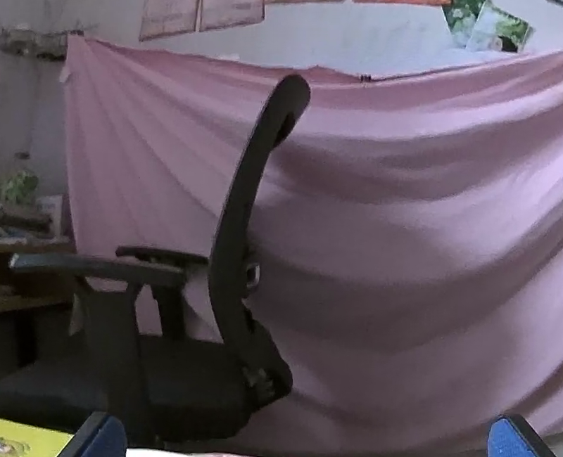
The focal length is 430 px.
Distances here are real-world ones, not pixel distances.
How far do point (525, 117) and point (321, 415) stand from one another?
35.96 inches

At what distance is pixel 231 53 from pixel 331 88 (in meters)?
0.349

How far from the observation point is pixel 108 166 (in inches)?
43.99

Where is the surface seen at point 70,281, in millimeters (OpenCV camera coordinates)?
(-266, 59, 497)

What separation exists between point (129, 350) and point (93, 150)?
798mm

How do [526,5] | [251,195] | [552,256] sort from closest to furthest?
[251,195], [552,256], [526,5]

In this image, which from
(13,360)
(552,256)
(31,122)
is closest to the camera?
(552,256)

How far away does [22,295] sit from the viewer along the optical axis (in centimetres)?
95.0

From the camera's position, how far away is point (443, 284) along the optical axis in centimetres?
94.3

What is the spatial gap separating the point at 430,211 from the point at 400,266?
0.154 meters

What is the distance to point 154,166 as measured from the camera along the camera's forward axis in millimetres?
1101

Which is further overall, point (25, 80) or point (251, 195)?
point (25, 80)

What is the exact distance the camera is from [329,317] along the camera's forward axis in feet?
3.254

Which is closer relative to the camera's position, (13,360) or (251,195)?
(251,195)

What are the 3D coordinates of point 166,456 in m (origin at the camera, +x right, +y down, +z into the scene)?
(-0.102, 0.192, 0.325)

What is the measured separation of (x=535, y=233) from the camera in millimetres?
913

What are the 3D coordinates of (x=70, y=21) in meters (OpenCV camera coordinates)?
(-0.775, -0.790, 1.334)

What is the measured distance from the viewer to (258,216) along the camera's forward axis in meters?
1.051

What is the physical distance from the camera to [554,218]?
0.907 m

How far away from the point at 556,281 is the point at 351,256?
522 mm

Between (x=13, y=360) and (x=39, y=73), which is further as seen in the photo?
(x=39, y=73)

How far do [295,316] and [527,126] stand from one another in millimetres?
759

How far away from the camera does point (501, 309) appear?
36.87 inches
